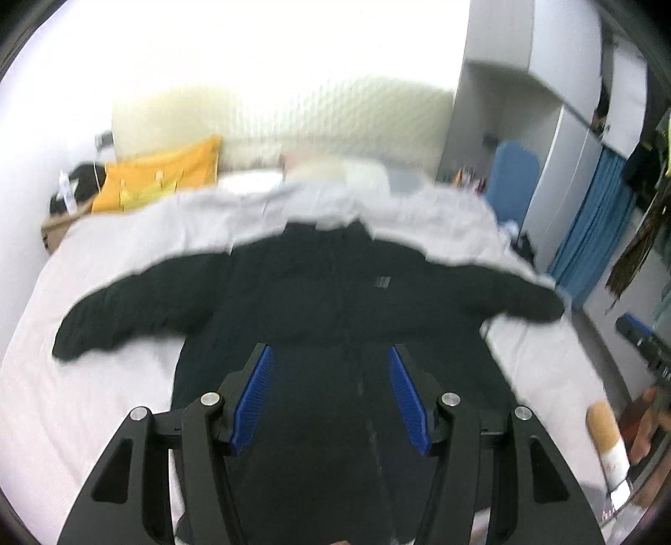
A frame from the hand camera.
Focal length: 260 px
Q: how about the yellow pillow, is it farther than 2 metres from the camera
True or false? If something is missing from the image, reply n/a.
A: False
